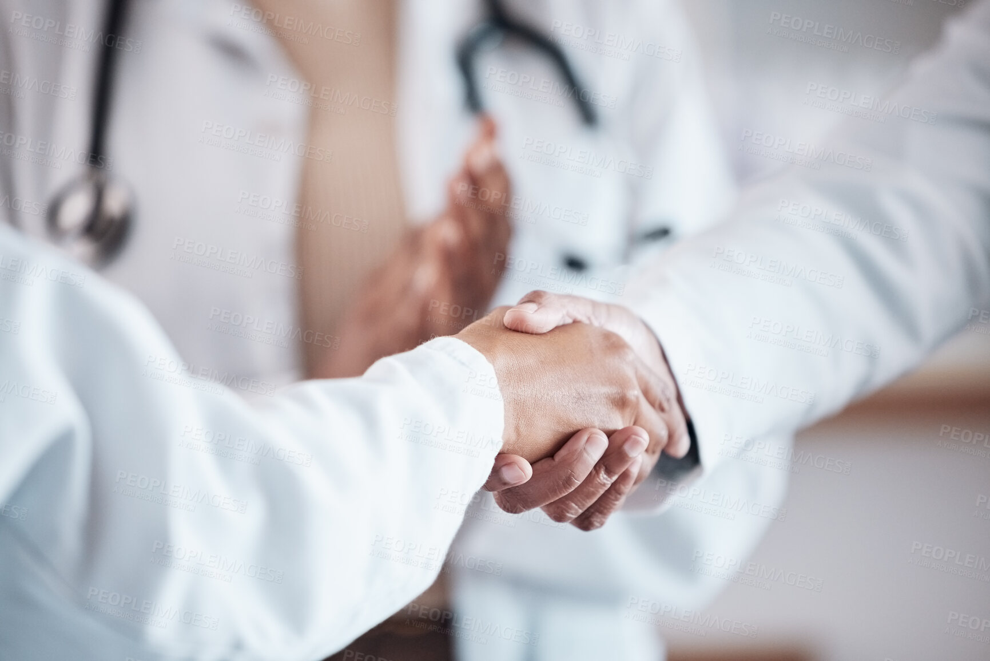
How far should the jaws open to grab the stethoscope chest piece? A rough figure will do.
5 centimeters.
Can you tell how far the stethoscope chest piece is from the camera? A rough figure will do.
54 centimeters.
